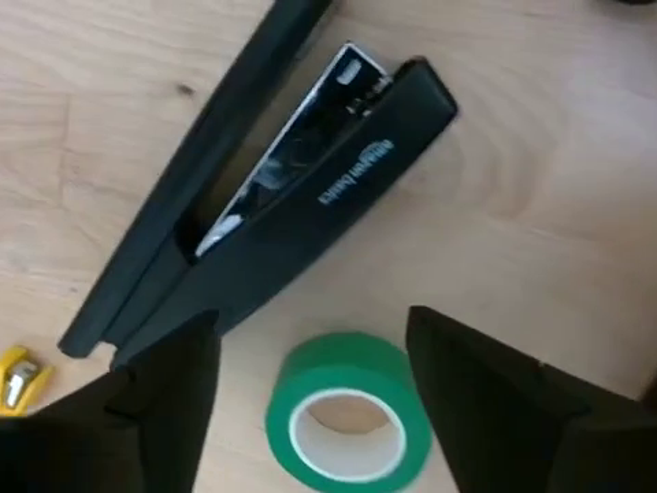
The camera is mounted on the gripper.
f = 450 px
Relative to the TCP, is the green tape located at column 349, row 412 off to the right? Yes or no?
Yes

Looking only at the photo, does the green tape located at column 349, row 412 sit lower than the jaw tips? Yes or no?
Yes.

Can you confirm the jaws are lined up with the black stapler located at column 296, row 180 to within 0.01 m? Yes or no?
No

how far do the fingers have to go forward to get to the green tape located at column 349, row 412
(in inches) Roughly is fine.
Still 2 in.

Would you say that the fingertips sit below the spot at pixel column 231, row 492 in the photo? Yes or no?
No.

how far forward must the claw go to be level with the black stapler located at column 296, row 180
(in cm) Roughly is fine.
Close to 3 cm.

